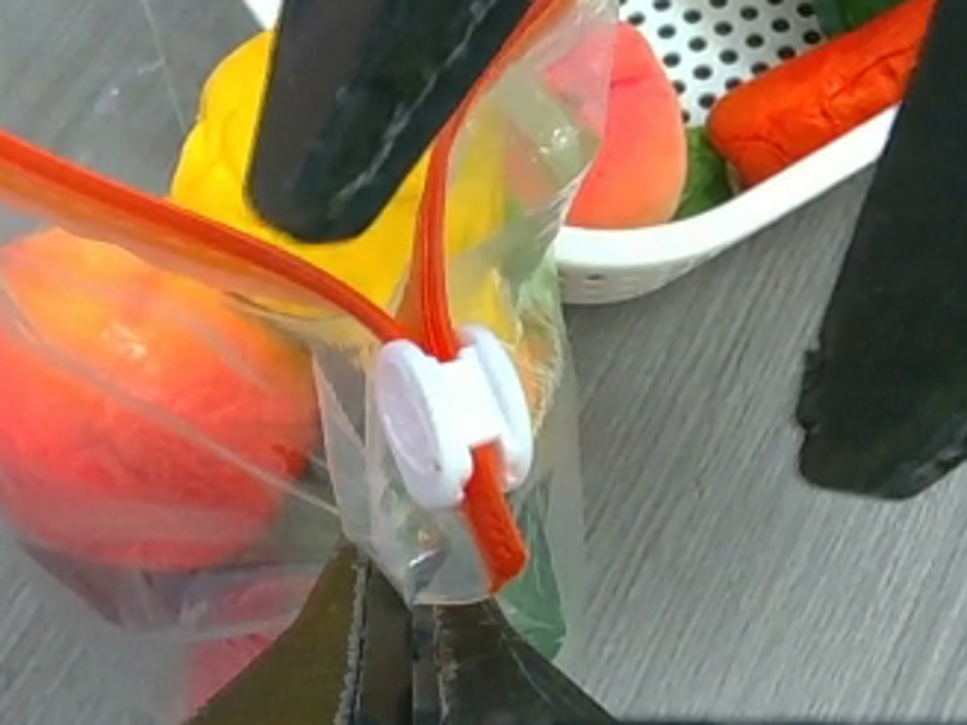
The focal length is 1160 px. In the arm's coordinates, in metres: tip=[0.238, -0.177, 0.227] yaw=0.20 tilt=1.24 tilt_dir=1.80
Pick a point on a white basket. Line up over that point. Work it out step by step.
White basket: at (720, 19)
Where the gripper would land: (407, 557)
Error right in the picture ≈ 0.094 m
Error up in the picture ≈ 0.245 m
Picture right, in the arm's axes = (cos(yaw), sin(yaw)) = (cos(0.20), sin(0.20)) = (0.980, 0.199)
Picture up, in the arm's axes = (-sin(yaw), cos(yaw)) = (-0.199, 0.980)
Move = error right × picture right + error up × picture up = 0.094 × (0.980, 0.199) + 0.245 × (-0.199, 0.980) = (0.043, 0.259) m
New position = tip + move = (0.238, -0.177) + (0.043, 0.259) = (0.281, 0.082) m
Distance to move = √(0.043² + 0.259²) = 0.263 m
Lined up already (within 0.02 m)? 0.263 ≥ 0.02, so no
